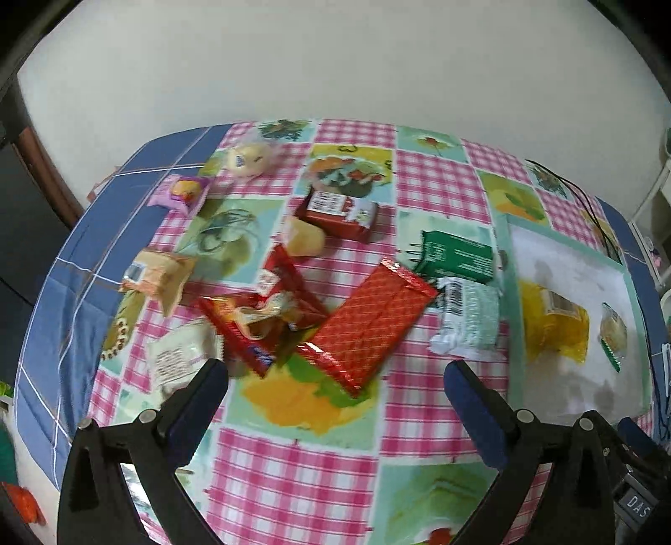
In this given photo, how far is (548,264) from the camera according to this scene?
23.4cm

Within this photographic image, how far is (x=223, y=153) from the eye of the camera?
13.68 inches

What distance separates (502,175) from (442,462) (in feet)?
1.295

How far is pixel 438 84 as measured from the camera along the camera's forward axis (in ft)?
0.987

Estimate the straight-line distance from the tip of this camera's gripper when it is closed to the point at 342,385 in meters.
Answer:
0.060

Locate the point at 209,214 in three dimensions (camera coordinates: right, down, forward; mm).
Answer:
(-153, -91, 278)

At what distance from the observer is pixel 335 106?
1.206 ft

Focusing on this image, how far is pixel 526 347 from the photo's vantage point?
16.4cm

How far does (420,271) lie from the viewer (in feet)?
0.734

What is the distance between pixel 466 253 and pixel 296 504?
0.254 meters

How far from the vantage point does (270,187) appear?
294 millimetres

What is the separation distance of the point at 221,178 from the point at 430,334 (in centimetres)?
32.3

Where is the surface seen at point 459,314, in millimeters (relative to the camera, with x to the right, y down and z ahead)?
(96, 20, 182)

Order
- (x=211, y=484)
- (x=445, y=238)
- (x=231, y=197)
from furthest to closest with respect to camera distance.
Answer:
(x=231, y=197) > (x=445, y=238) > (x=211, y=484)

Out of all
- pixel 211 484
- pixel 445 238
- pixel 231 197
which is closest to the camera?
pixel 211 484

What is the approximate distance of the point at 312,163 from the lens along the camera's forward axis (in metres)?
0.313

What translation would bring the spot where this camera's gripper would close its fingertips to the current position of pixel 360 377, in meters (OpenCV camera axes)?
(0.019, 0.029, 0.048)

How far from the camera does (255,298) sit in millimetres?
178

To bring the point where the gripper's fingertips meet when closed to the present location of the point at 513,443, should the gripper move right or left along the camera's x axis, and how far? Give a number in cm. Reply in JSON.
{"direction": "right", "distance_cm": 5.5}

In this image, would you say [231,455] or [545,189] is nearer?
[231,455]

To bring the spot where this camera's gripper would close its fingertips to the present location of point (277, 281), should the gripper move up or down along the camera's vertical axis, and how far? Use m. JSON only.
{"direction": "up", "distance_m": 0.040}

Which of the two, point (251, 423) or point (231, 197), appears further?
point (231, 197)

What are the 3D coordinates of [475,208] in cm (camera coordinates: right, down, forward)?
(17.4, -9.8, 27.3)

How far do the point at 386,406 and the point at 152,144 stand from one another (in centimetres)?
67.8

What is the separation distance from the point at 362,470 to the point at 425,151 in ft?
1.297

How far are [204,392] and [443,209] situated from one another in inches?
11.43

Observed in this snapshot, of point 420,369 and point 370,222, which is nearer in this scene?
point 420,369
